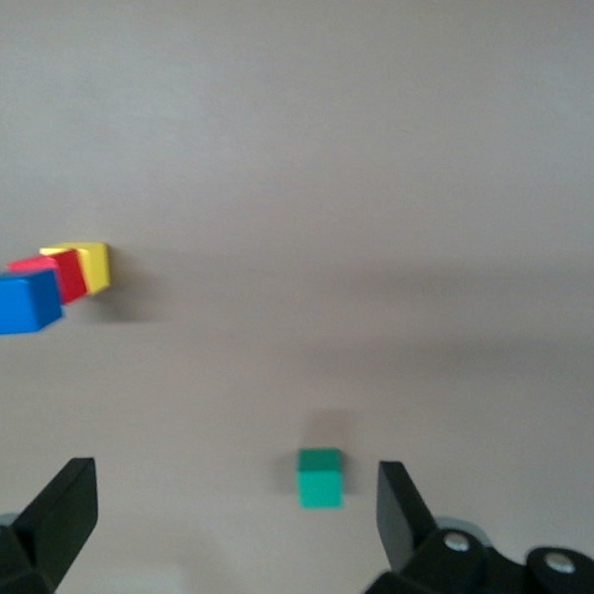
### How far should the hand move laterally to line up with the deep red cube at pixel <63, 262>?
Approximately 7.6 inches to the left.

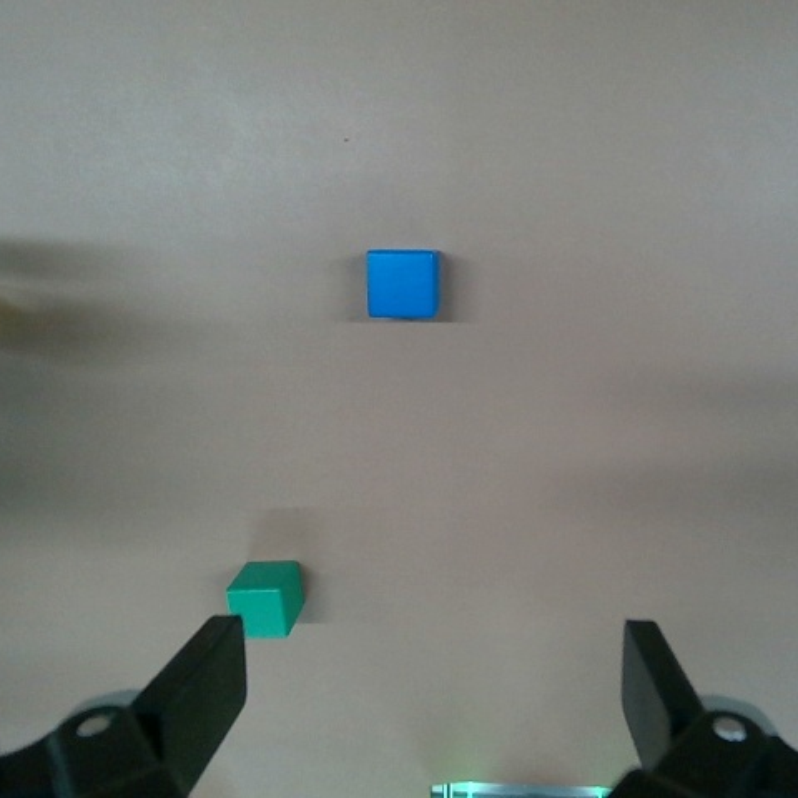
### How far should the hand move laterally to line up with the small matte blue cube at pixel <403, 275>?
Approximately 1.8 inches to the left.

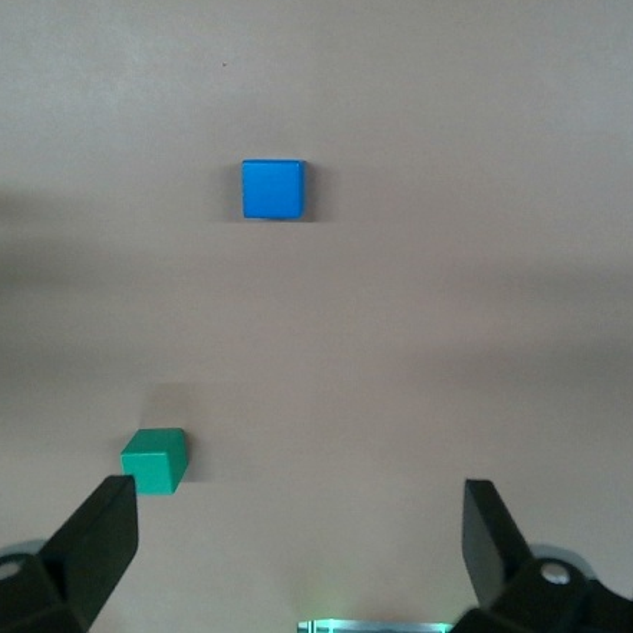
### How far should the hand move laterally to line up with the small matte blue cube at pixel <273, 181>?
Approximately 1.8 inches to the left.

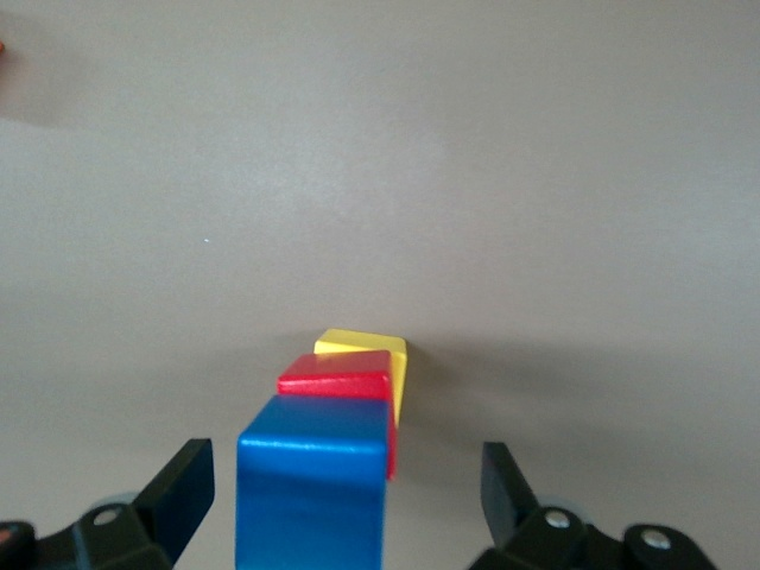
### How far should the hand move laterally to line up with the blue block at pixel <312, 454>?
Approximately 0.5 inches to the left.

